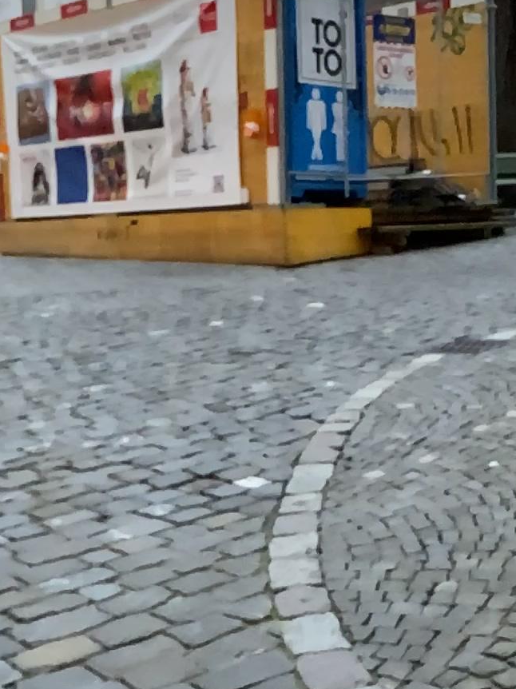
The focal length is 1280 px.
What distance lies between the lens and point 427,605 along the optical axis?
132 inches

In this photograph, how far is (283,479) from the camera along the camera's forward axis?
460 centimetres

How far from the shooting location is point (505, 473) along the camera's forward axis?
4.42 meters

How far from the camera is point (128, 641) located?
323 cm

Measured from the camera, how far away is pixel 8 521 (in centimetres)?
421

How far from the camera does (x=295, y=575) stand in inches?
144
